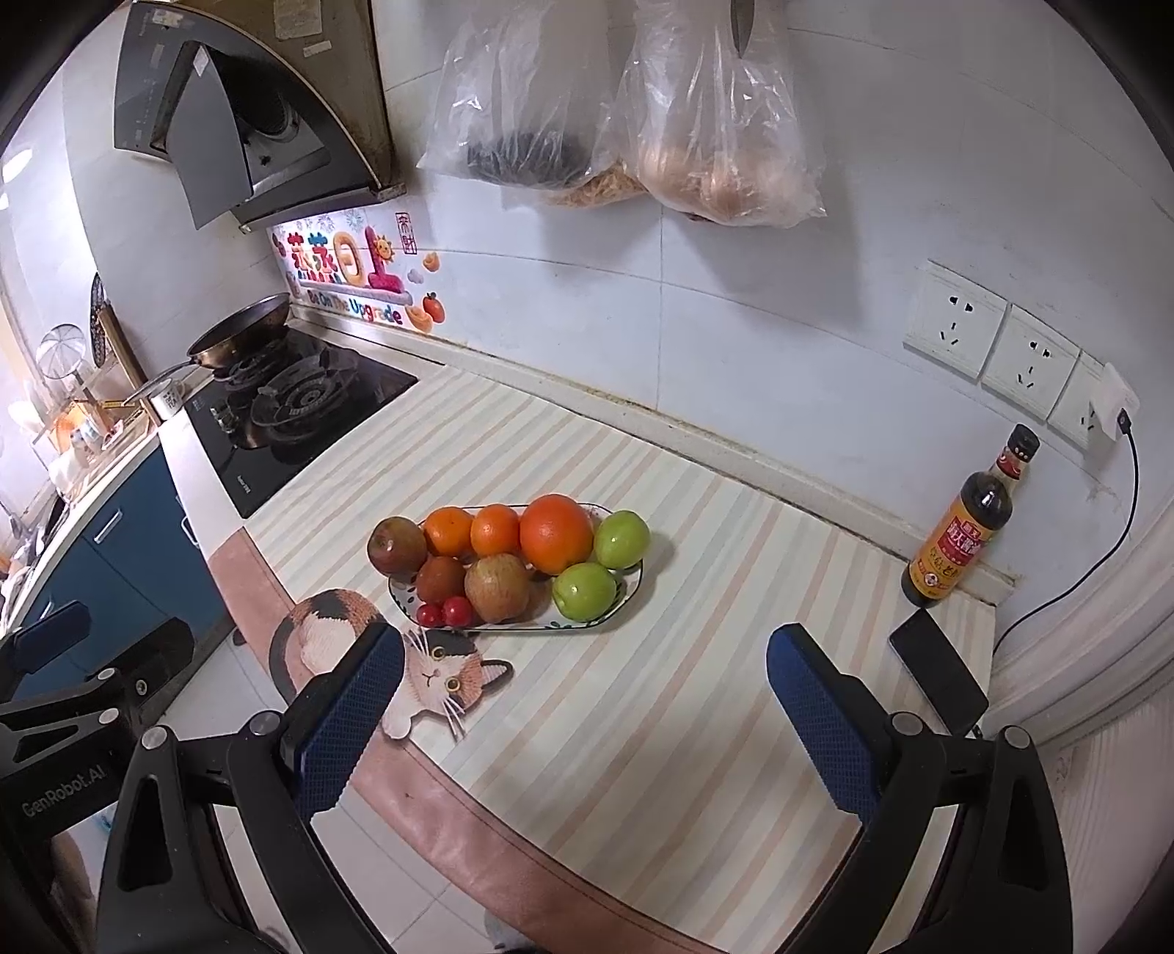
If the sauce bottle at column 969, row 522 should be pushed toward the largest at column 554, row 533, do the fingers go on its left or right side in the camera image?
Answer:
right
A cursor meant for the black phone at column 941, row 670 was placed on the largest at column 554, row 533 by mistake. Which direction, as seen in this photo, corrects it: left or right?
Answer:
right
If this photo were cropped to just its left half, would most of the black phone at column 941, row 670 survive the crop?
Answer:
no
